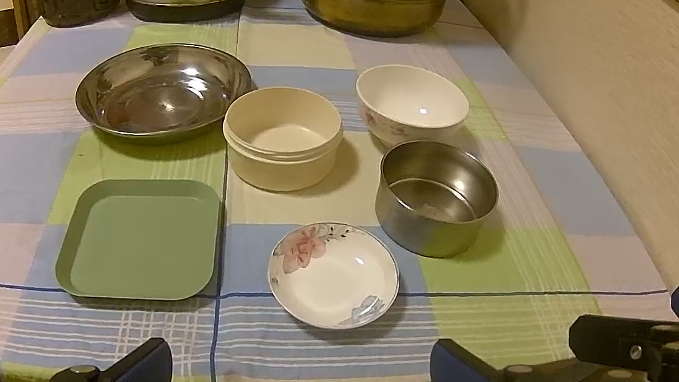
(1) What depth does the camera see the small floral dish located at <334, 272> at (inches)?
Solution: Approximately 15.1 in.
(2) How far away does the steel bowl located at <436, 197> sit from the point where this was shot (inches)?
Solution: Estimated at 17.9 in.
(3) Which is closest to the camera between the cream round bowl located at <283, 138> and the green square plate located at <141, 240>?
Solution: The green square plate is closest.
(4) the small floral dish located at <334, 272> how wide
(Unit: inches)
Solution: 4.1 in wide.
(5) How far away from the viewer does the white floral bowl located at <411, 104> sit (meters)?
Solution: Approximately 0.506 m.
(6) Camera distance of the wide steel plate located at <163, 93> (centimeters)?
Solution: The depth is 54.6 cm.
